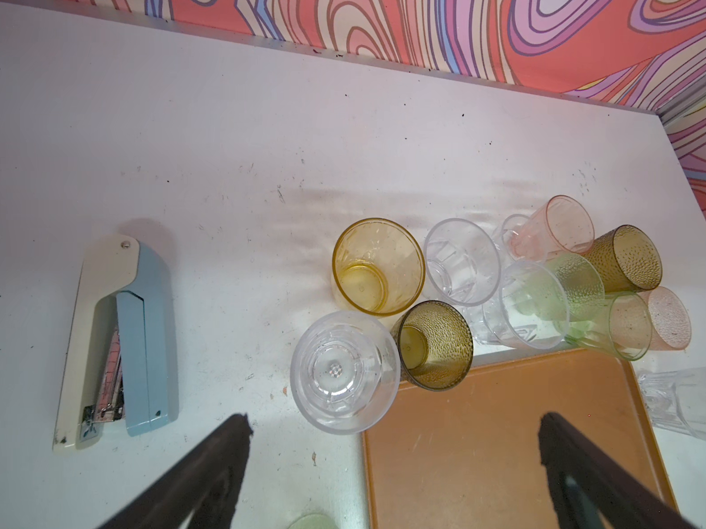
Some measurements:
Query: In order to align with the blue-grey stapler, should the arm translate left or right?
(A) right
(B) left
Result: (B) left
Query: In the approach direction, what's the distance between the fingertips and the tray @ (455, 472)?
(A) 20.0 cm
(B) 32.3 cm
(C) 12.3 cm
Result: (C) 12.3 cm
Query: Which way, and how far, should the hand shift sideways to be centered on the tray?
(A) left: 6.6 cm
(B) right: 6.6 cm
Result: (B) right: 6.6 cm
Query: Would the hand remain short of the blue-grey stapler following a 7 cm forward move along its axis?
(A) No
(B) Yes
Result: (B) Yes
Query: Which direction, up or down in its own view, must the hand go to point right at the tray?
(A) up
(B) down
Result: (B) down
